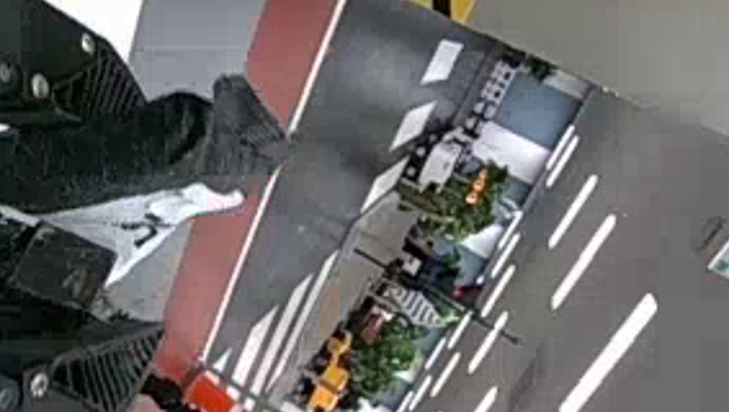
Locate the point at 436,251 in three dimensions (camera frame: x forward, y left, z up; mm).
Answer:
(12724, -1613, -1036)

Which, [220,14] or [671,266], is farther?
[671,266]

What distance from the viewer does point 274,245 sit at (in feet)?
14.39

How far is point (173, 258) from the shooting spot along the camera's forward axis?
2.76 metres

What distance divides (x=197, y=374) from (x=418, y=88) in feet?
13.79

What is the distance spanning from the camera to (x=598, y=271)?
5.78 m

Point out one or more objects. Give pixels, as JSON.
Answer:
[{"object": "packet", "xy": [168, 142]}]

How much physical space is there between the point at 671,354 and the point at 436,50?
423.9 cm

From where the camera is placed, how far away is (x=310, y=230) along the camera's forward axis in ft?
17.03

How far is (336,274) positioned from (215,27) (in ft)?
18.70

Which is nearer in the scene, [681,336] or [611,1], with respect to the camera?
[611,1]

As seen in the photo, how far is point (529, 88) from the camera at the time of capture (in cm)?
1400.1

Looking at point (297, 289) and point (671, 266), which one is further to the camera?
point (297, 289)

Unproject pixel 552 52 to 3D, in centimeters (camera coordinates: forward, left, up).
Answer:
(207.6, -67.7, 55.4)

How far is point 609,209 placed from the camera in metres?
6.66

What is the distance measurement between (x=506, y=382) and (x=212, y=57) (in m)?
5.76

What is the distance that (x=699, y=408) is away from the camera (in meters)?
2.84

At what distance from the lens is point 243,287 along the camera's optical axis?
163.21 inches
